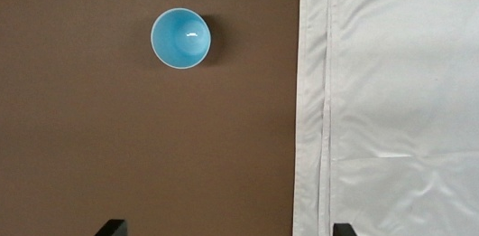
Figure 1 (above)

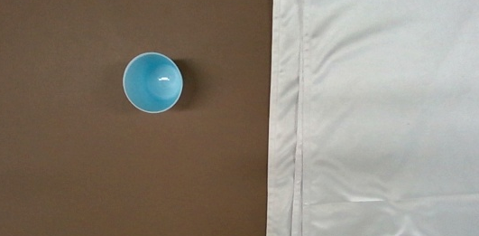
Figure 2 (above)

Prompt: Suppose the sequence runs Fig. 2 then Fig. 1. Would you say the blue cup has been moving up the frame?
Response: yes

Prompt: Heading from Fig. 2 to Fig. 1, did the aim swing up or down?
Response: down

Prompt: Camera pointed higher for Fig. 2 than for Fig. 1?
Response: yes

